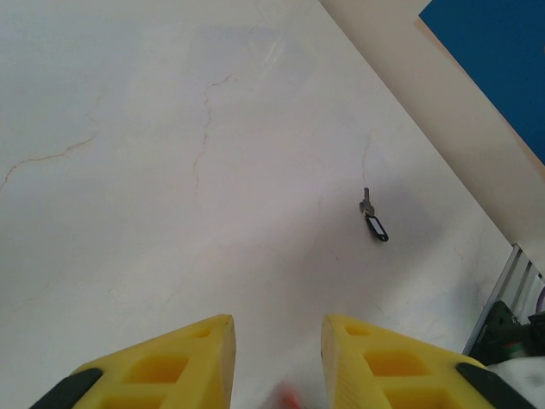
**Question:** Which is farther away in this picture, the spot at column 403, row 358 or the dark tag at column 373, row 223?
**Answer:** the dark tag at column 373, row 223

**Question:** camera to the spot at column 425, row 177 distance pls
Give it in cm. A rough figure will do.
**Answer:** ~63 cm

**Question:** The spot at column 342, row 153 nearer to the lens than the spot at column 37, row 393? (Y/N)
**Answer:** N

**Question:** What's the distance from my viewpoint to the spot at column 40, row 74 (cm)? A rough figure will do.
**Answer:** ~33 cm

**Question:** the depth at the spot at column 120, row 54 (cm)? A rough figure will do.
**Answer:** ~39 cm

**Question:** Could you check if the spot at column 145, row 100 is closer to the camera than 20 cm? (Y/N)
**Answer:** N

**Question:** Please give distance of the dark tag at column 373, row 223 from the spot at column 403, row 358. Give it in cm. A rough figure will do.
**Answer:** ~41 cm

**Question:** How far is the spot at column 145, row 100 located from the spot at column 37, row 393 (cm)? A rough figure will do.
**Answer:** ~29 cm

